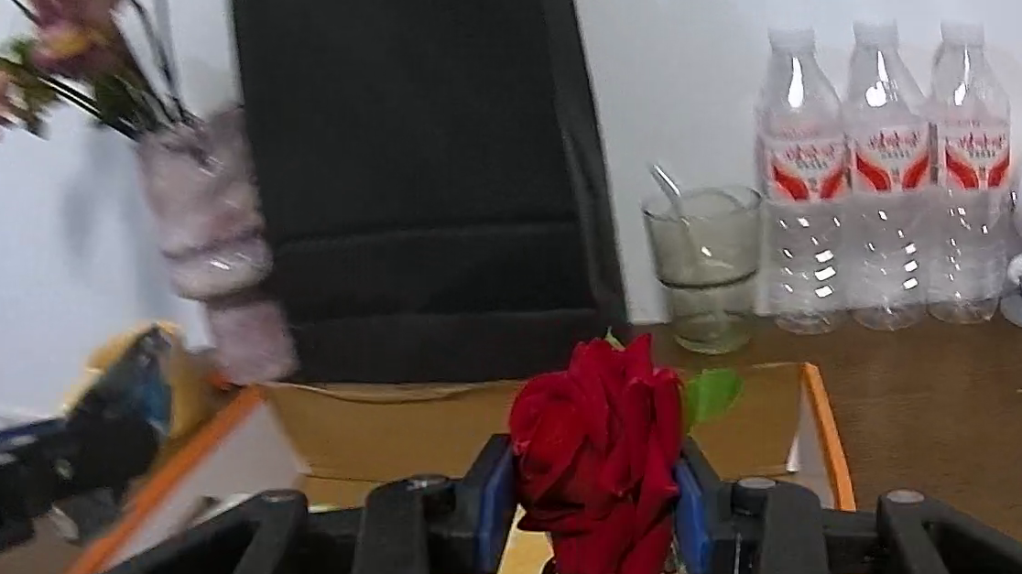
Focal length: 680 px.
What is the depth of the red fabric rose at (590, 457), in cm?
12.2
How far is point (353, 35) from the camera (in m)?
0.425
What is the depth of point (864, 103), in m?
0.441
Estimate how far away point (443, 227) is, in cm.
45.9
